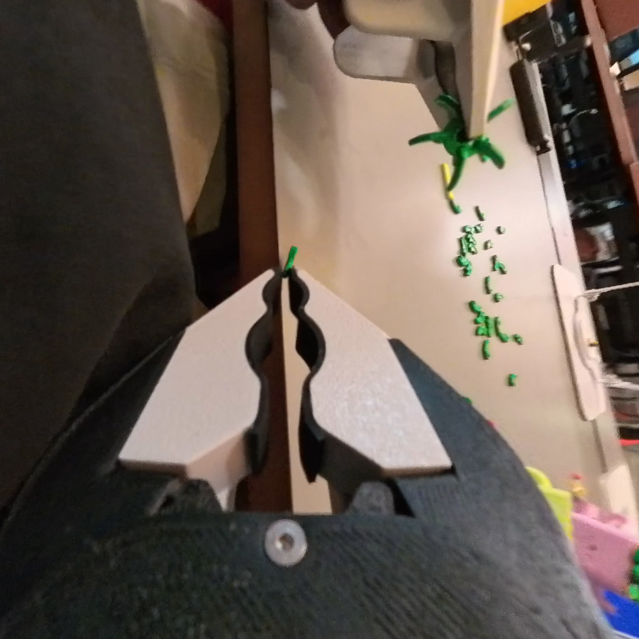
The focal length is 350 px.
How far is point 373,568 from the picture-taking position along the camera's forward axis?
50 millimetres

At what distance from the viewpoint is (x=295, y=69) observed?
0.186 meters

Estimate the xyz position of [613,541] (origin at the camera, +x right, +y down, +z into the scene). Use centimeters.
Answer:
(24.3, 18.4, 33.1)

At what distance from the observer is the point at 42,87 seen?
6.6 centimetres

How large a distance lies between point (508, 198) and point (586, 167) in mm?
1869

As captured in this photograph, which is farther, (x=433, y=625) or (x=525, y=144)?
(x=525, y=144)

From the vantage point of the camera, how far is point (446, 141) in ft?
0.517

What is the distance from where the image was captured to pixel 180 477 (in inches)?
2.46

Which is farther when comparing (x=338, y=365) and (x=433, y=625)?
(x=338, y=365)

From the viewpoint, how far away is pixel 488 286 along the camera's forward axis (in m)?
0.341

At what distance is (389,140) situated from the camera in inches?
9.92

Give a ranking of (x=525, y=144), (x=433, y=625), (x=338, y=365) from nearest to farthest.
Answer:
(x=433, y=625), (x=338, y=365), (x=525, y=144)

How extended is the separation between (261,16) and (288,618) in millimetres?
241

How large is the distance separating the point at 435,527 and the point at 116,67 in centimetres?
12.7

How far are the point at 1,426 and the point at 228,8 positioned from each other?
0.891 feet

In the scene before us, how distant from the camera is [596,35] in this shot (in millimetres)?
1583

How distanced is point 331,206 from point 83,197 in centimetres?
13.9

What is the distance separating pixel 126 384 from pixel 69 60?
0.253 feet

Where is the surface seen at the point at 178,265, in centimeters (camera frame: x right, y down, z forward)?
(-4.3, -1.7, 10.0)

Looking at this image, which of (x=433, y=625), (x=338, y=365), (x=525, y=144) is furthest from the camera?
(x=525, y=144)

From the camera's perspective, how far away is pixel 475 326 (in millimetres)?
313

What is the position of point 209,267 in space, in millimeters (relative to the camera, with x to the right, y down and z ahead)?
(-66, -31, 198)
